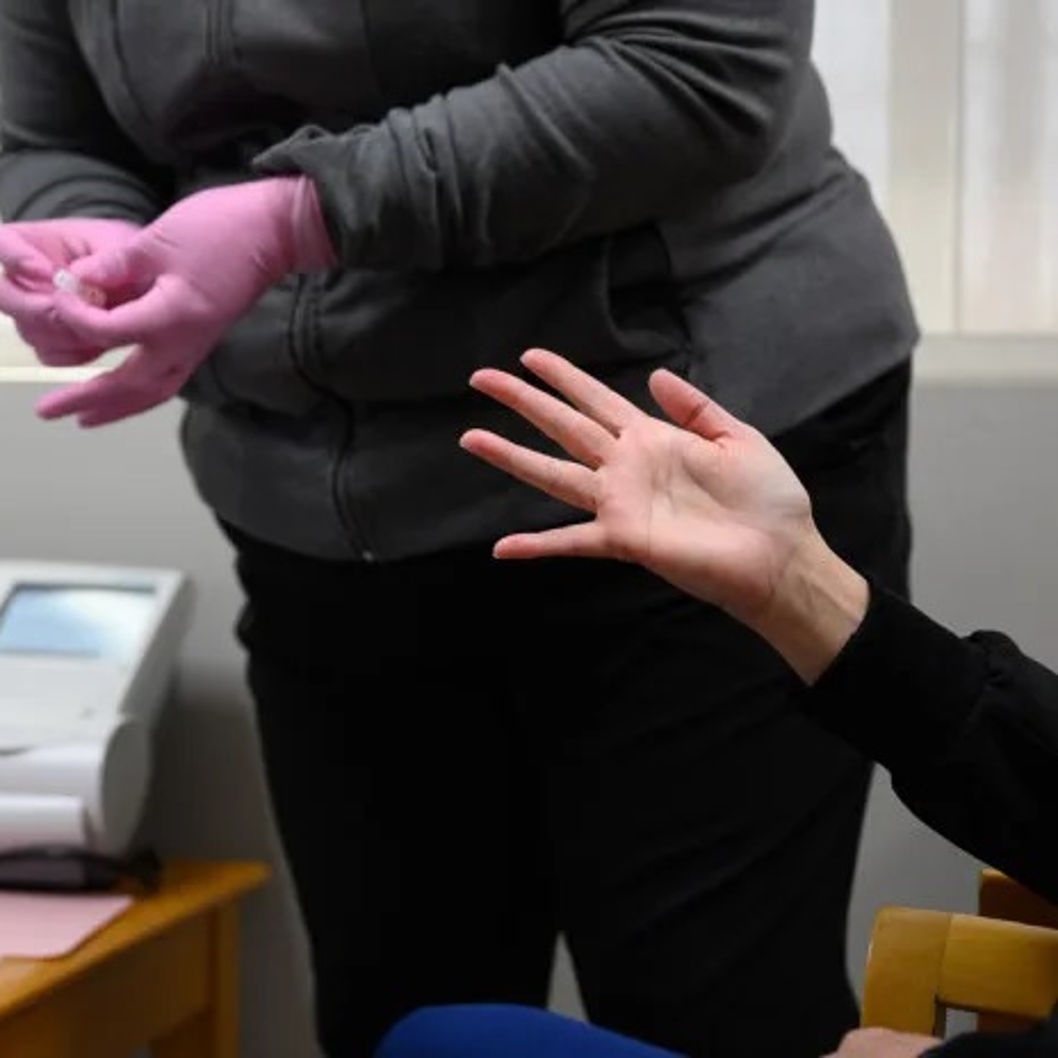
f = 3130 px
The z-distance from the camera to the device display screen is 2.07 metres.
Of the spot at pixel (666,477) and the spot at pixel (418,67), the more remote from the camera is the spot at pixel (418,67).
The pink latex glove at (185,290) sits 1.55 metres from the camera.
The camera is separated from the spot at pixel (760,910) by 1.53 metres.
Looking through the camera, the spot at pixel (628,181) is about 1.49 metres away.
